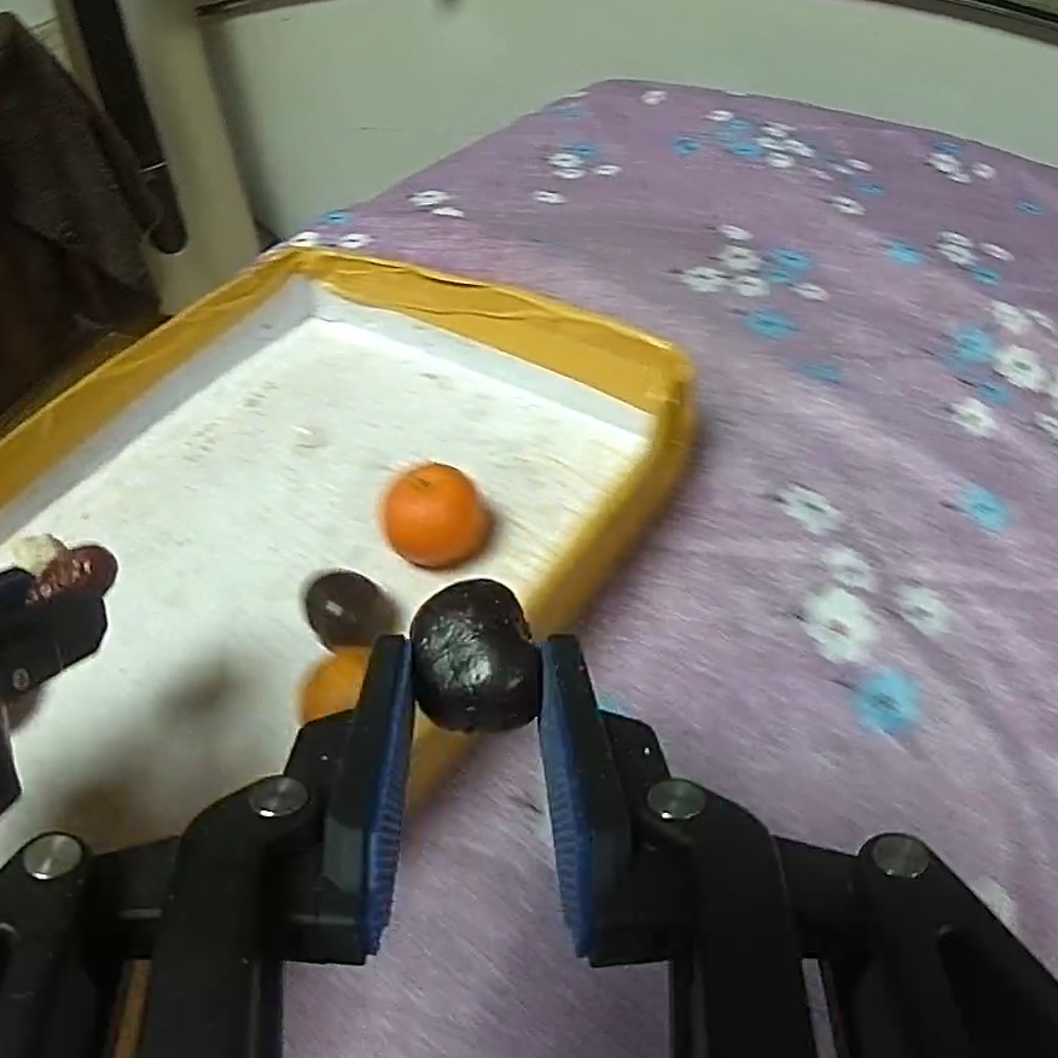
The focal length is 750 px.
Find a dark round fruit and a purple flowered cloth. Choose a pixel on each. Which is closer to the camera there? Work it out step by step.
Dark round fruit: at (474, 655), depth ≈ 10.7 cm
Purple flowered cloth: at (963, 643), depth ≈ 18.8 cm
Compare the depths: 10.7 < 18.8
Closer: dark round fruit
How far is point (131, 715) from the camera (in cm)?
21.0
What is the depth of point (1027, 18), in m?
0.72
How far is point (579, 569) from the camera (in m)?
0.20
